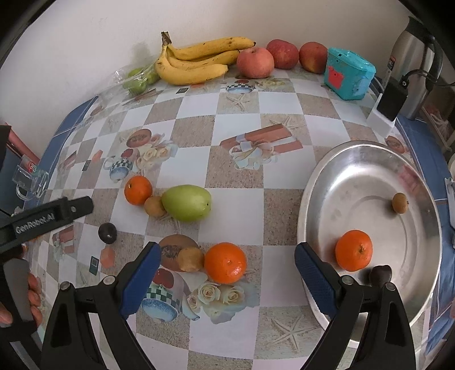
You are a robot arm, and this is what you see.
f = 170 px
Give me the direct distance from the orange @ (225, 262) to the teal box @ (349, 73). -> 33.5 centimetres
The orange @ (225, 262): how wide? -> 3.5 centimetres
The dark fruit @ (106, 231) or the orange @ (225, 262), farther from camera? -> The dark fruit
